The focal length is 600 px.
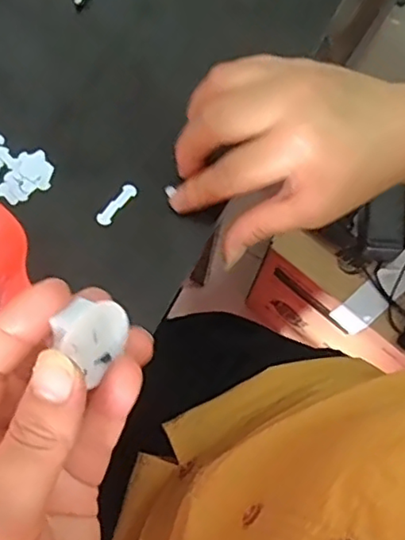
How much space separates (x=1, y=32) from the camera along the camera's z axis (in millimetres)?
415

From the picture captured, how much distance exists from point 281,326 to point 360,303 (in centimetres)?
25.6

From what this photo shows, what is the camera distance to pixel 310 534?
0.813 feet

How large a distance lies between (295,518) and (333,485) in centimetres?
2.3

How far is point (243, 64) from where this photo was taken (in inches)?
13.72

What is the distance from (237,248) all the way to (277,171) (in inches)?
2.09

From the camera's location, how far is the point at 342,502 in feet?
0.823

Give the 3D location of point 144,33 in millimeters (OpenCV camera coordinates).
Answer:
(-40, -157, 426)

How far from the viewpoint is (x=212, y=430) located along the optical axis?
16.33 inches

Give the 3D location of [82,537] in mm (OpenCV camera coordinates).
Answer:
(-46, 103, 220)

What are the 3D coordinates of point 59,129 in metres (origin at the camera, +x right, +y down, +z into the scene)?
(-0.092, -0.090, 0.396)

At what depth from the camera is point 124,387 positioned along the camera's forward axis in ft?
0.705

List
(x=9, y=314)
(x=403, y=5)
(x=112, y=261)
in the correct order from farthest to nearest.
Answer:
(x=403, y=5), (x=112, y=261), (x=9, y=314)

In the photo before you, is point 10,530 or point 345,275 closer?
point 10,530

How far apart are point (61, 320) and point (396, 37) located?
1380 mm

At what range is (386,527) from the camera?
0.763ft

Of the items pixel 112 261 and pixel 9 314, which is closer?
pixel 9 314

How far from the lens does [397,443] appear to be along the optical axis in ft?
0.844

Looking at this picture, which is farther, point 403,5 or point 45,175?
point 403,5

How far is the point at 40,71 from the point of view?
1.342 feet

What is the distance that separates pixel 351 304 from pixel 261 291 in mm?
224

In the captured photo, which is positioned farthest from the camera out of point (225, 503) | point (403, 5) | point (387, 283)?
point (403, 5)

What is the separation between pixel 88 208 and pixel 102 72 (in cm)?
9.8
